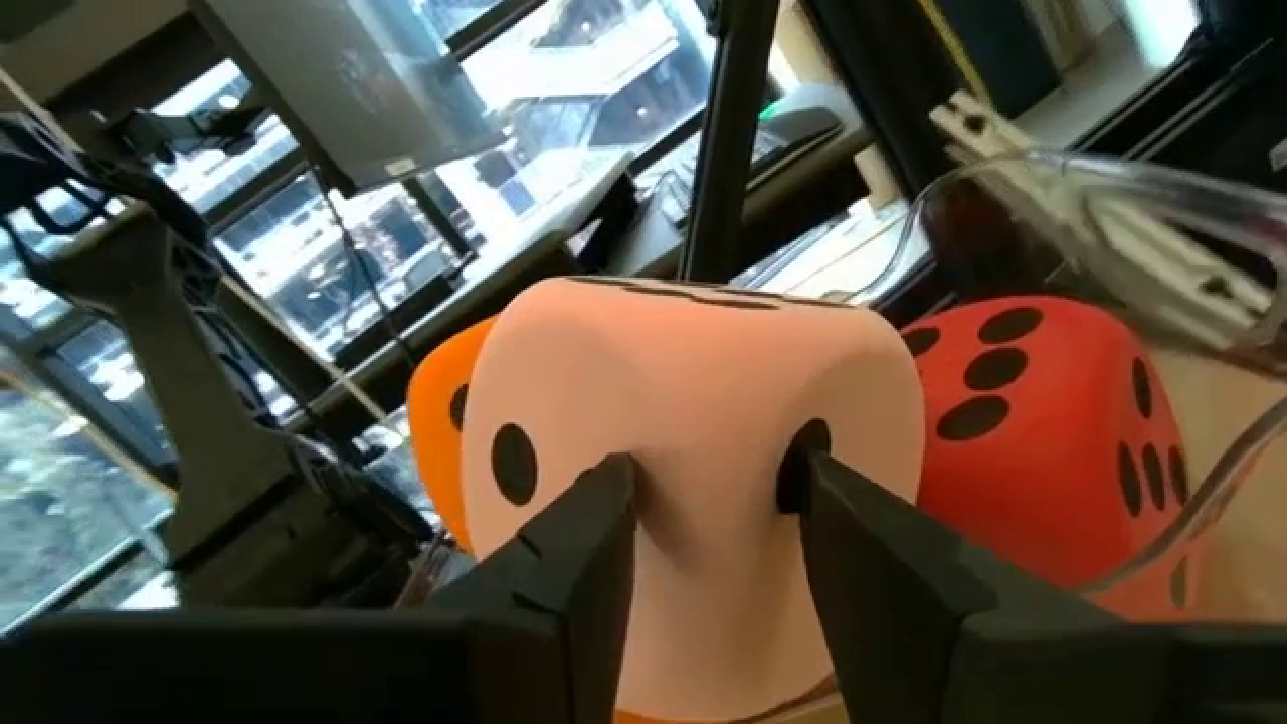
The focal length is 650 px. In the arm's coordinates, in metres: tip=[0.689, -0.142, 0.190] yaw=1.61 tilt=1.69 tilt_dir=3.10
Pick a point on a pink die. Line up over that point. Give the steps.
Pink die: pixel (672, 373)
Where the gripper would land: (710, 482)
Error right in the image ≈ 0.005 m (measured parallel to the ground, though from here the point appears left of the landing spot)
Error up in the image ≈ -0.001 m
Image right, in the arm's axes = (cos(yaw), sin(yaw)) = (cos(1.61), sin(1.61)) = (-0.039, 0.999)
Image up, in the arm's axes = (-sin(yaw), cos(yaw)) = (-0.999, -0.039)
Move = error right · image right + error up · image up = 0.005 · (-0.039, 0.999) + (-0.001) · (-0.999, -0.039) = (0.001, 0.005) m
Target = tip + move = (0.689, -0.142) + (0.001, 0.005) = (0.690, -0.137) m
Distance to move = √(0.001² + 0.005²) = 0.005 m
Already lined up (within 0.02 m)? 0.005 < 0.02, so yes
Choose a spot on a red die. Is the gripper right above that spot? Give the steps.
Red die: pixel (1056, 479)
Where the gripper would land: (710, 482)
Error right in the image ≈ 0.062 m
Error up in the image ≈ 0.036 m
Image right, in the arm's axes = (cos(yaw), sin(yaw)) = (cos(1.61), sin(1.61)) = (-0.039, 0.999)
Image up, in the arm's axes = (-sin(yaw), cos(yaw)) = (-0.999, -0.039)
Move = error right · image right + error up · image up = 0.062 · (-0.039, 0.999) + 0.036 · (-0.999, -0.039) = (-0.038, 0.061) m
Target = tip + move = (0.689, -0.142) + (-0.038, 0.061) = (0.651, -0.081) m
Distance to move = √((-0.038)² + 0.061²) = 0.072 m
Lined up (within 0.02 m)? 0.072 ≥ 0.02, so no
